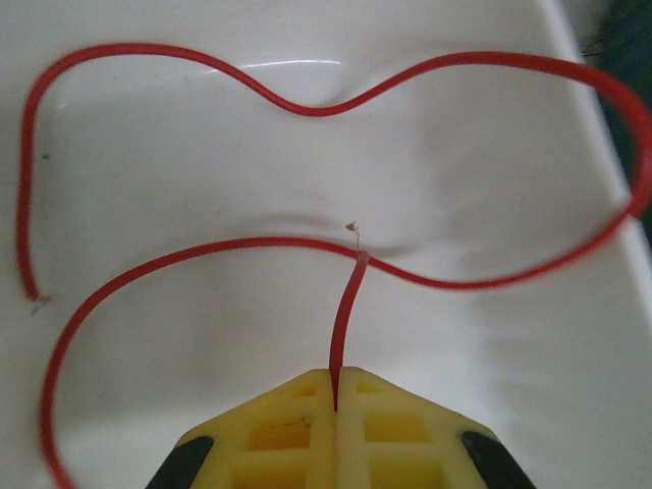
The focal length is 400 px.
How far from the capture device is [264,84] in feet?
0.46

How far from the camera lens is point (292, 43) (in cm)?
13.3

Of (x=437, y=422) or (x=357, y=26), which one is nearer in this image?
(x=437, y=422)

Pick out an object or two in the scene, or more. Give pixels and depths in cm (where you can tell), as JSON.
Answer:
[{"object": "red cable", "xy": [346, 306]}, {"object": "white tray", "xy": [153, 153], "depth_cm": 13.1}]

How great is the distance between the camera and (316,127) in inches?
5.65

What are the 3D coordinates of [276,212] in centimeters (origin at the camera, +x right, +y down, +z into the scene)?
(-1.8, -1.1, 13.7)

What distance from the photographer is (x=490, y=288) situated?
12.8cm

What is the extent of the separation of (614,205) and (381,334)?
8.0cm

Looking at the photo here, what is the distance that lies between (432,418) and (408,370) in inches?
2.89

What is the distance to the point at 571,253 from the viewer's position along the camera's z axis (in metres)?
0.10

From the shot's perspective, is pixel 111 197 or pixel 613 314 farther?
pixel 111 197

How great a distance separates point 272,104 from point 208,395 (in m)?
0.10

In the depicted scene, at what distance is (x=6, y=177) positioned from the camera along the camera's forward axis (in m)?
0.12

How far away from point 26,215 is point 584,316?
0.518 ft

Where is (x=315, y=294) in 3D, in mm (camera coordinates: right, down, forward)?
(-5, 17, 136)

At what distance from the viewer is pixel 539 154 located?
0.10 m

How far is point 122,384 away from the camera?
0.396ft

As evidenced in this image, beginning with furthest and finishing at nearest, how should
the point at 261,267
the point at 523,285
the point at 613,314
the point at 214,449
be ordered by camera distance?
the point at 261,267
the point at 523,285
the point at 613,314
the point at 214,449
